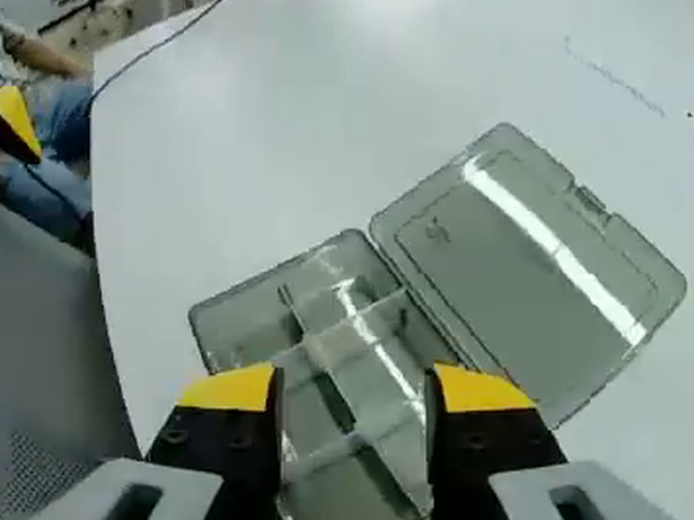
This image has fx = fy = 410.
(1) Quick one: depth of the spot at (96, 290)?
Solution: 12.5 inches
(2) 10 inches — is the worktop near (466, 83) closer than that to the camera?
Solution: nope
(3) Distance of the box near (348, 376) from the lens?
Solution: 9.8 inches
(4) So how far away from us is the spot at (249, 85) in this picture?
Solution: 17.3 inches
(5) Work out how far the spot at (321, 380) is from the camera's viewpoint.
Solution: 9.8 inches
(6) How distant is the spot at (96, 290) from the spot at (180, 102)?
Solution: 9.8 inches
